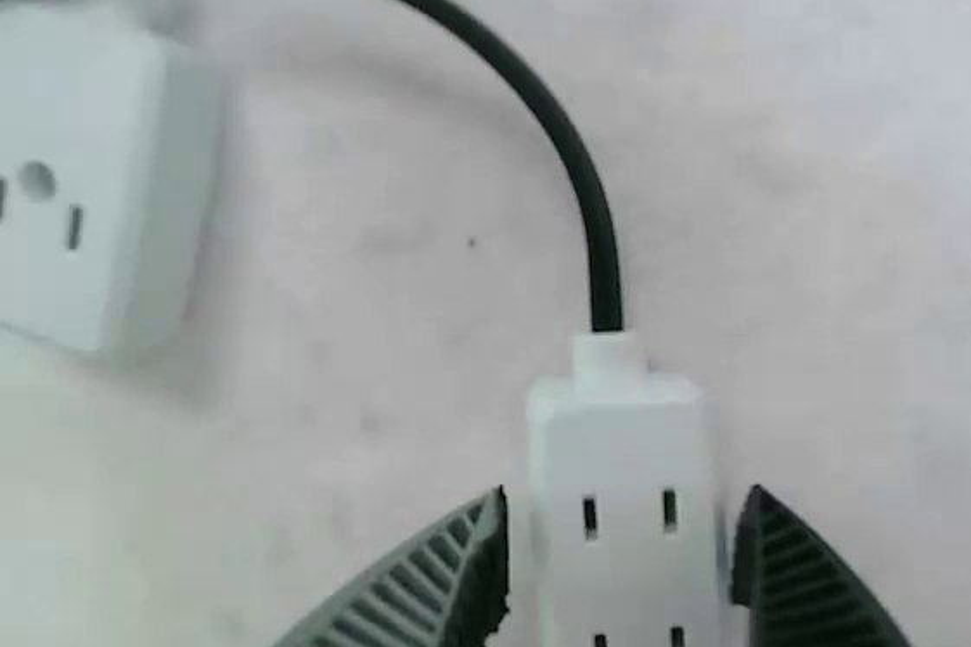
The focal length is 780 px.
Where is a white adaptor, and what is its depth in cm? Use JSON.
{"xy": [629, 521], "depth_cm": 11.8}
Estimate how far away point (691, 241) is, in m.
0.127
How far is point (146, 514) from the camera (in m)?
0.154
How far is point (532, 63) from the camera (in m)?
0.122
